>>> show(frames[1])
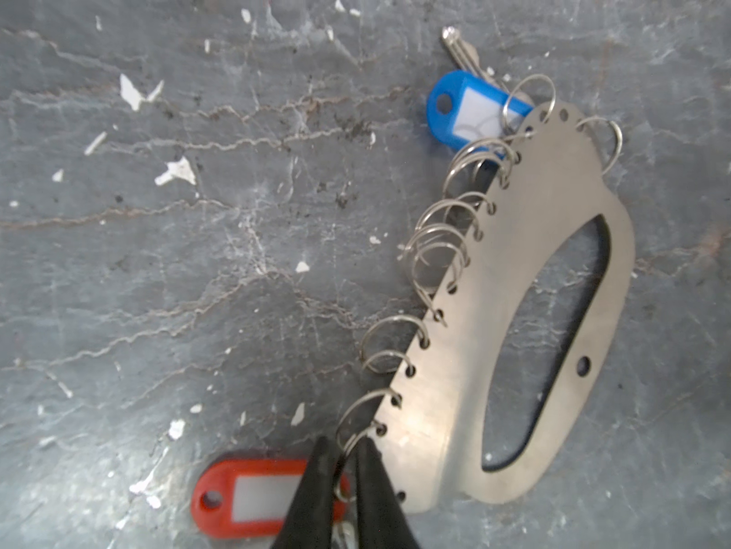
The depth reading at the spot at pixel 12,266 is 0.08 metres.
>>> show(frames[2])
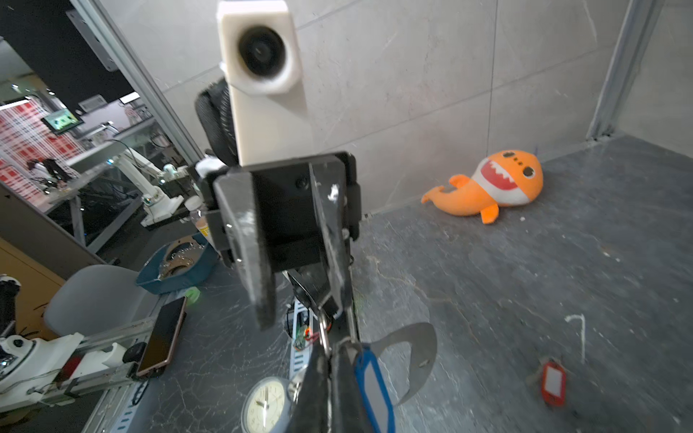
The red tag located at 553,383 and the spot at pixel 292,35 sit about 0.46 metres from each other.
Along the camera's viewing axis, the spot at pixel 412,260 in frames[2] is 0.52 metres out.
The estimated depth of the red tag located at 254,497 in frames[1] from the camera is 0.10 metres.
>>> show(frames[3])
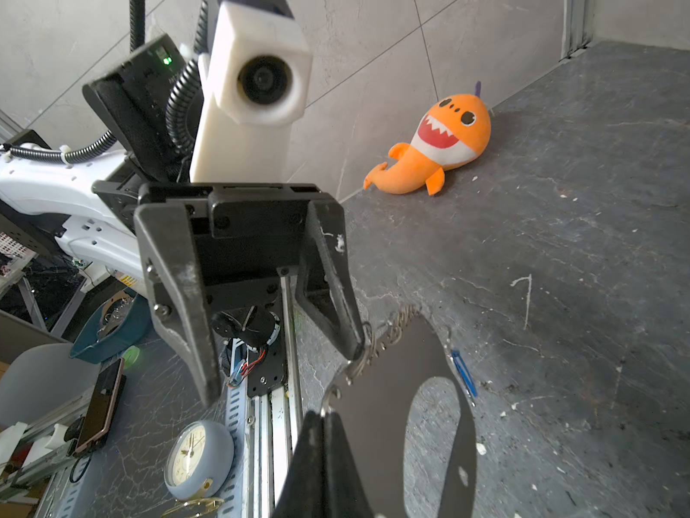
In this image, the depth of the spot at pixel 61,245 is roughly 0.34 metres.
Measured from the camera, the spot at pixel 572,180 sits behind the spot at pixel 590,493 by 0.18 metres.
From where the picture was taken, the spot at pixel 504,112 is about 0.58 metres away.
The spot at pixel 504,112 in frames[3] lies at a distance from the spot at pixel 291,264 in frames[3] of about 0.58 metres.
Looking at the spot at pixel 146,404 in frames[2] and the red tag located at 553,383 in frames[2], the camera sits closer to the red tag located at 553,383 in frames[2].
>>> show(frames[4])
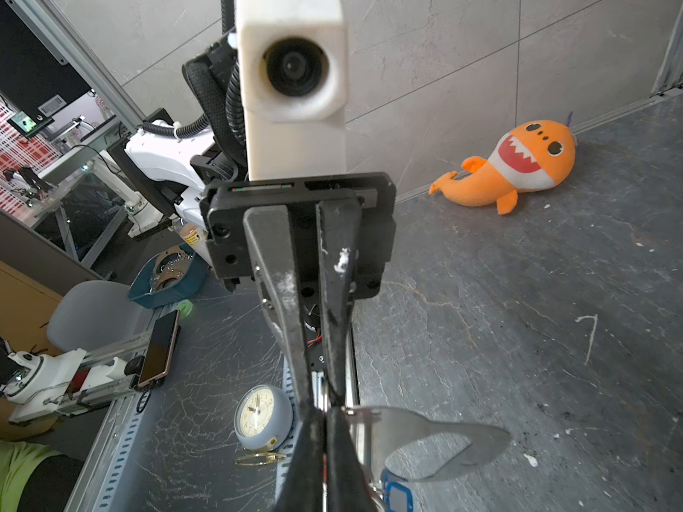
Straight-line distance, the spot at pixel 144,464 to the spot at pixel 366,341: 0.45 metres.
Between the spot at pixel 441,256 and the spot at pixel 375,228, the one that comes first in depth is the spot at pixel 375,228.
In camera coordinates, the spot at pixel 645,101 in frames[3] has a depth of 0.45 metres.
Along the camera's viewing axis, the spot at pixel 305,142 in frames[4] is 0.13 metres out.
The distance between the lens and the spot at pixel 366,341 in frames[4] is 0.49 metres.
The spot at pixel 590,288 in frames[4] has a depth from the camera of 0.41 metres.
